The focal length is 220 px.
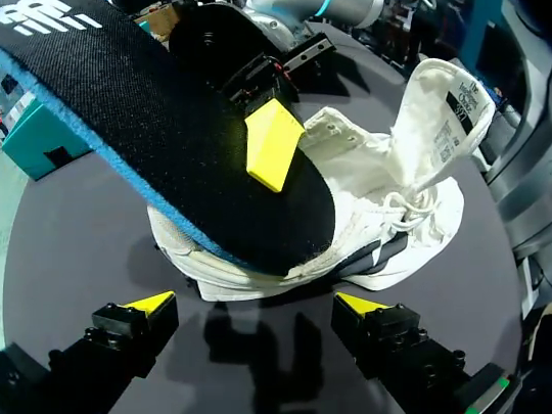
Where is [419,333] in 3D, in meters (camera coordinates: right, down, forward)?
(0.057, 0.048, 0.059)

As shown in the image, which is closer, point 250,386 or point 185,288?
point 250,386

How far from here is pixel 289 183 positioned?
110 millimetres

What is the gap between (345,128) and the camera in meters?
0.116

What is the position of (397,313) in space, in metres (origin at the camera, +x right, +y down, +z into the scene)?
(0.050, 0.042, 0.071)

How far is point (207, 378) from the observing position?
137mm

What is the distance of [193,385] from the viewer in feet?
0.434

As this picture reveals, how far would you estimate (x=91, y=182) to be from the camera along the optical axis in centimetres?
24.1

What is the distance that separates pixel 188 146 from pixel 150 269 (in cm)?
17.5

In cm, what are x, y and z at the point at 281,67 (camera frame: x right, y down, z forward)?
(0.5, -9.6, 12.7)

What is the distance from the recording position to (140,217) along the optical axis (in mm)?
214

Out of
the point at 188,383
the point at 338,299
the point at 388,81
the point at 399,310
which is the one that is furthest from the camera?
the point at 388,81

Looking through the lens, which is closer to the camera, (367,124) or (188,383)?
(188,383)

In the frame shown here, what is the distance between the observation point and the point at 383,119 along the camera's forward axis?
0.299 meters

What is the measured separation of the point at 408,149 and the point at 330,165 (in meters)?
0.058

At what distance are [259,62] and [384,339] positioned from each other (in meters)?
0.172

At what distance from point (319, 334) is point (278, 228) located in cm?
12.7

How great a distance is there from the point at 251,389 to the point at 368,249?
15.1cm

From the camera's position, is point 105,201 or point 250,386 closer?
point 250,386

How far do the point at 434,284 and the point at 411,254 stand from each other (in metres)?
0.075

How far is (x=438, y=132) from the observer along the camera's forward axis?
0.337ft

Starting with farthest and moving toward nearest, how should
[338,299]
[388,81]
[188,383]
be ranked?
[388,81] → [188,383] → [338,299]

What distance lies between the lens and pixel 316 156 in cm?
14.5
